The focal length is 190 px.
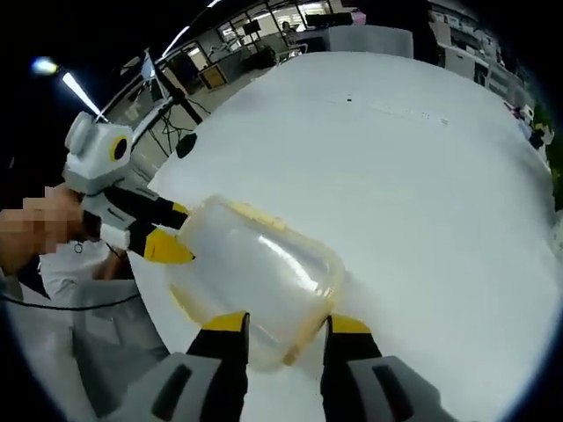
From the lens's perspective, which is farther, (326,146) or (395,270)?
(326,146)

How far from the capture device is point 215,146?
0.409m

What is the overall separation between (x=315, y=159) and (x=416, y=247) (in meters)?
0.192

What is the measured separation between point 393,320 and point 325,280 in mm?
85

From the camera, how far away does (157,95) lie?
1.603 ft

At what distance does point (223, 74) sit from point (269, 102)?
14.259ft

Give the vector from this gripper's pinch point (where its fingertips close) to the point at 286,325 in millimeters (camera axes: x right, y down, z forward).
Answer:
(-7, 46, 37)

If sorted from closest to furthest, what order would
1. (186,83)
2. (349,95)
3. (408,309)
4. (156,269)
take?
(408,309), (156,269), (349,95), (186,83)

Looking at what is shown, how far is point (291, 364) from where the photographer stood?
156 mm

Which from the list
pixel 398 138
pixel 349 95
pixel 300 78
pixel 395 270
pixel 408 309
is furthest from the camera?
pixel 300 78

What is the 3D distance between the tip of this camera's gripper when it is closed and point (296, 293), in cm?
4.7

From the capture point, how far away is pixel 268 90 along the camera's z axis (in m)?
0.488

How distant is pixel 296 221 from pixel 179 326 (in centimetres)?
24.2

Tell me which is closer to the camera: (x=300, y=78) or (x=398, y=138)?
(x=398, y=138)

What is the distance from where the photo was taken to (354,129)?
27.4cm

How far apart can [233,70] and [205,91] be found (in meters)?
1.078

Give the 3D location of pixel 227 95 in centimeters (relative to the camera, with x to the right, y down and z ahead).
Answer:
(-104.8, -247.9, 279.8)

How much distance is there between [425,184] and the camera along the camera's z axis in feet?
0.618

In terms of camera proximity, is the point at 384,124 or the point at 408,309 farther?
the point at 384,124

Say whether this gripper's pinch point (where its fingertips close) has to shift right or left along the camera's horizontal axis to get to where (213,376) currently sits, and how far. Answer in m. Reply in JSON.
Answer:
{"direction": "left", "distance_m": 0.035}

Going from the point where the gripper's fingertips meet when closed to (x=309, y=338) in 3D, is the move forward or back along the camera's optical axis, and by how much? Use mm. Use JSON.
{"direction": "forward", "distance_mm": 27}

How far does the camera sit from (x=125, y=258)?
0.548m

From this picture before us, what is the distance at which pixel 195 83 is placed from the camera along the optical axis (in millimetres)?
3503

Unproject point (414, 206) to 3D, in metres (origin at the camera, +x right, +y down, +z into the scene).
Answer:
(0.162, -0.023, 0.184)

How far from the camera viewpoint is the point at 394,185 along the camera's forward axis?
205 millimetres

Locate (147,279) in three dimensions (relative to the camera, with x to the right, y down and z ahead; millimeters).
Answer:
(-280, 113, 298)

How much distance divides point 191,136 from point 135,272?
1.353 ft
